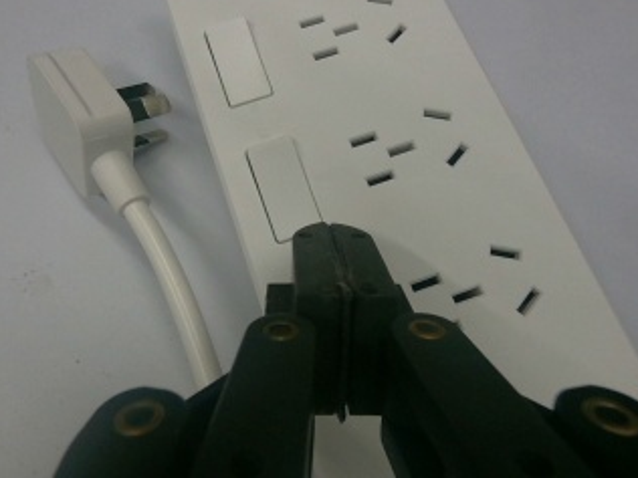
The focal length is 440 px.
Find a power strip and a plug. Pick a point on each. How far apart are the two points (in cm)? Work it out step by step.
Power strip: pixel (364, 138), depth ≈ 12.6 cm
Plug: pixel (89, 111), depth ≈ 12.1 cm
Difference across the image ≈ 7.7 cm
Depth difference = 12.6 − 12.1 = 0.5 cm
Distance = √(difference across the image² + depth difference²) = √(7.7² + 0.5²) = 7.7 cm
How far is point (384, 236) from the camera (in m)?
0.117
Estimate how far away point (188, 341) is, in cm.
11.6
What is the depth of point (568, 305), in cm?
11.0
